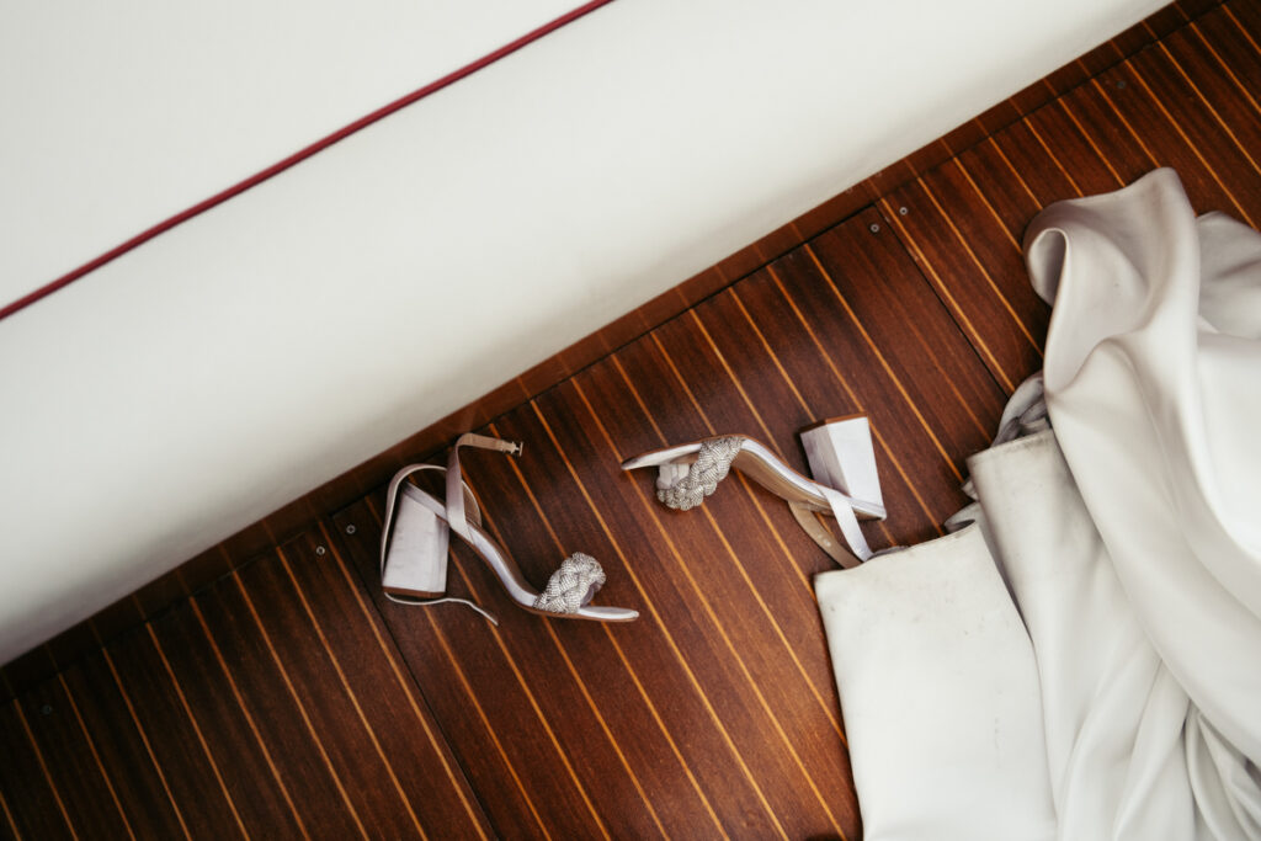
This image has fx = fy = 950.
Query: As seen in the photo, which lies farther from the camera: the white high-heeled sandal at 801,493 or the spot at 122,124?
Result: the white high-heeled sandal at 801,493
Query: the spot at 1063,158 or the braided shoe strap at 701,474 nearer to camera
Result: the braided shoe strap at 701,474
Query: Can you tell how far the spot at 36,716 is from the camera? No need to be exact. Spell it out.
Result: seven hundred ninety-six millimetres
